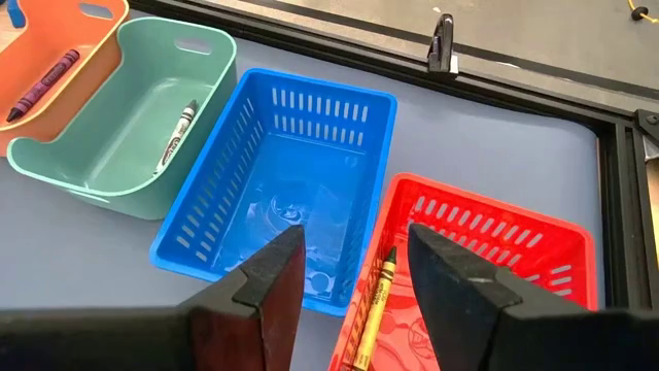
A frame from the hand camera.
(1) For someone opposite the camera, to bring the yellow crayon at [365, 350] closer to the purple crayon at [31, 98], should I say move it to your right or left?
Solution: right
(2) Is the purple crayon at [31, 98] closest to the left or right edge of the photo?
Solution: left
